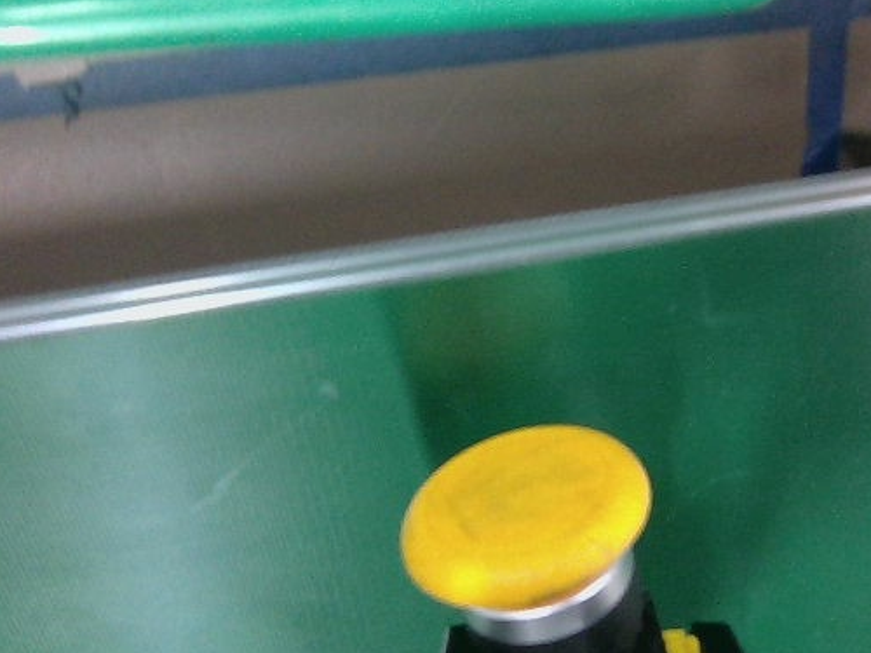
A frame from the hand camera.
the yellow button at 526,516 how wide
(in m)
0.043

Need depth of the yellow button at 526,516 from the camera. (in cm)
13.6

